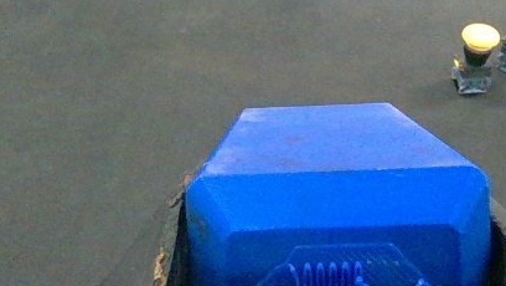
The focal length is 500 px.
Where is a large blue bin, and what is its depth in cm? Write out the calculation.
Pixel: (320, 204)
Endpoints: (189, 233), (489, 233)
Size in pixels = 489 - 189 = 300 px
Physical size ~ 4.5 cm
Depth = focal length * physical size / size in pixels = 500 * 4.5 / 300 = 7.5 cm
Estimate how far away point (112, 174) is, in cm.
53.3
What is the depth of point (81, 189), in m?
0.520
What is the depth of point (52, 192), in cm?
51.9
